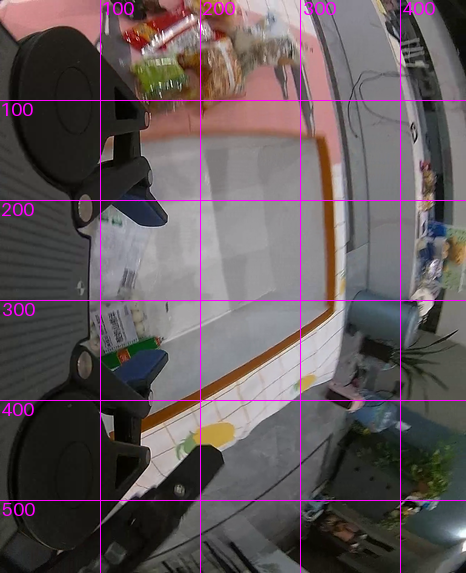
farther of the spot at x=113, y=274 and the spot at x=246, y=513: the spot at x=246, y=513
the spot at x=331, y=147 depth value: 41 cm
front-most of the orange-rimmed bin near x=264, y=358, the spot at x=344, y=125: the orange-rimmed bin near x=264, y=358
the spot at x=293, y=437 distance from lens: 146 cm
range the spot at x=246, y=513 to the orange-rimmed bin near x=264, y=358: 206 cm
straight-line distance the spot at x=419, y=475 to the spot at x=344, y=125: 265 cm
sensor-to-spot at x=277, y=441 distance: 135 cm
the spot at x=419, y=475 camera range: 138 cm
